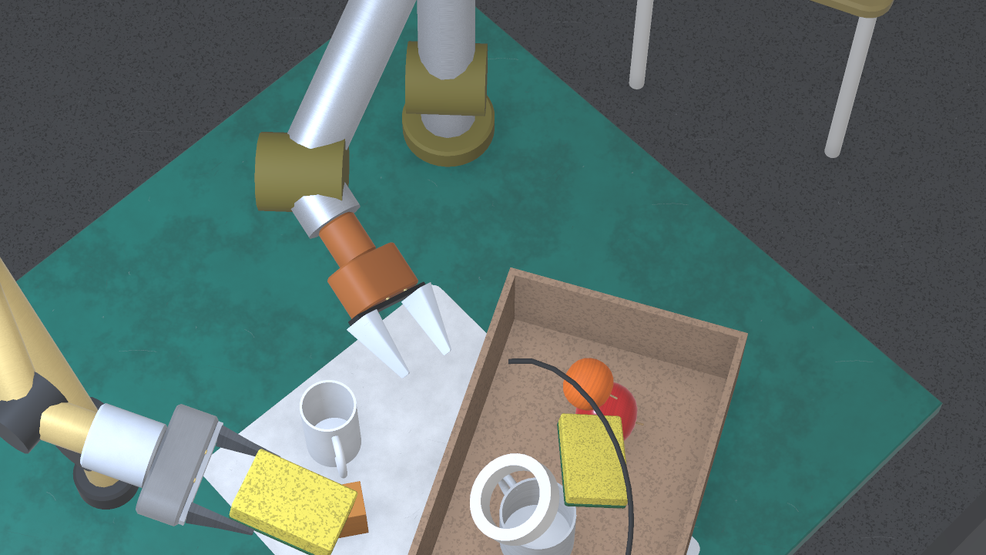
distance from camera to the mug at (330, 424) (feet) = 9
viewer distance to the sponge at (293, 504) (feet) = 7
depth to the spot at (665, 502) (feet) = 8
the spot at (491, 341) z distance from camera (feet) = 8
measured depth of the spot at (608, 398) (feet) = 8
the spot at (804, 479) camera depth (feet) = 8
